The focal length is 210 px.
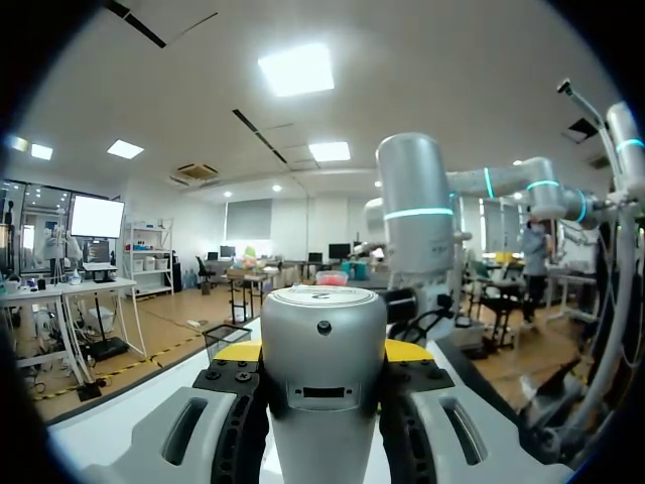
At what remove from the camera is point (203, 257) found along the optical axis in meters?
5.01

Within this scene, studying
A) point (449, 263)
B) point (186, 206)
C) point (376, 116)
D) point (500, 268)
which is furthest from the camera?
point (186, 206)

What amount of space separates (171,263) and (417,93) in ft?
17.72

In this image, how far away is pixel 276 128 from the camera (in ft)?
8.07

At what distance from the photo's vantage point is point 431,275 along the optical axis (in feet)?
0.81

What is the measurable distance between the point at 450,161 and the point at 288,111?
2.87m

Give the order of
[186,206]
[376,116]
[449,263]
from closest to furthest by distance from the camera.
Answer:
[449,263], [376,116], [186,206]

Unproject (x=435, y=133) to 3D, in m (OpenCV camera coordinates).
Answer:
(1.510, -1.614, 2.384)

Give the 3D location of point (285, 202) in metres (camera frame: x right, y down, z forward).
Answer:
(-1.032, -1.162, 5.117)

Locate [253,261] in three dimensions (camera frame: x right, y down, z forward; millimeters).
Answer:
(-826, 138, 2283)

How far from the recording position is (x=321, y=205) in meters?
4.98

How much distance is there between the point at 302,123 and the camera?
2.40 m

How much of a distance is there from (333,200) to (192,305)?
378.0cm

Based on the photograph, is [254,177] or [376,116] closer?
[376,116]

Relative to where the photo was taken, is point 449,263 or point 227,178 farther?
point 227,178

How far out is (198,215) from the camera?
15.892ft

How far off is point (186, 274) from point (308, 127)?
175.71 inches

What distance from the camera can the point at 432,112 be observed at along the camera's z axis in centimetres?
193.4

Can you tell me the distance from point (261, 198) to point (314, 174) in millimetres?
1842

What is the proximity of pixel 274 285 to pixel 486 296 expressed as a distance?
366.9 centimetres

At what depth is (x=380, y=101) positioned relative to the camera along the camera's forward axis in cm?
190.0

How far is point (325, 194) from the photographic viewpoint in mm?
4979

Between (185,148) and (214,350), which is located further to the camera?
(185,148)
